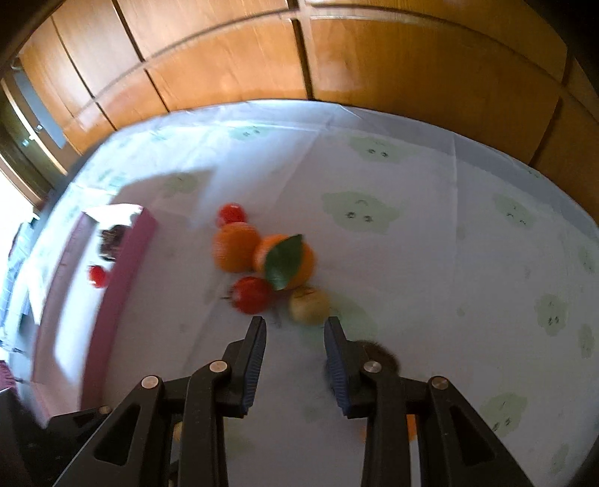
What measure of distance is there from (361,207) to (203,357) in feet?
0.589

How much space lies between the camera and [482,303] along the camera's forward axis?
0.138 meters

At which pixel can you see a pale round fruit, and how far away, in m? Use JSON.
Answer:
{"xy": [309, 304], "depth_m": 0.142}

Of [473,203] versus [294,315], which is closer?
[294,315]

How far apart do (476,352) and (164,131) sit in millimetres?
550

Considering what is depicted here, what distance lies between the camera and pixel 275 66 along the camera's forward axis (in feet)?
0.869

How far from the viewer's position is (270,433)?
124mm

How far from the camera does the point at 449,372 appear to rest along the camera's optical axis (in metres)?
0.123

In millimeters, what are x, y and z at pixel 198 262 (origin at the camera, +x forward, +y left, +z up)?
(191, 85, 0)

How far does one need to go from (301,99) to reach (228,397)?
1.309 feet

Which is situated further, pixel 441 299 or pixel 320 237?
pixel 320 237

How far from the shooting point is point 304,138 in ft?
0.807

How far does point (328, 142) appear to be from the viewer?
9.31 inches

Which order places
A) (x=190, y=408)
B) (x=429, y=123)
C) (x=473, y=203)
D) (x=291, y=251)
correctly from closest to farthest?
(x=190, y=408)
(x=291, y=251)
(x=473, y=203)
(x=429, y=123)

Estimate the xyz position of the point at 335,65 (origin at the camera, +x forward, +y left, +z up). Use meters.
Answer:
(0.235, -0.057, 0.279)

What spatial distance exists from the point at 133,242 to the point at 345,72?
0.346m

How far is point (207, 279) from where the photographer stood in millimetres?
182

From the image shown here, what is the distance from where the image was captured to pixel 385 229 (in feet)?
0.591
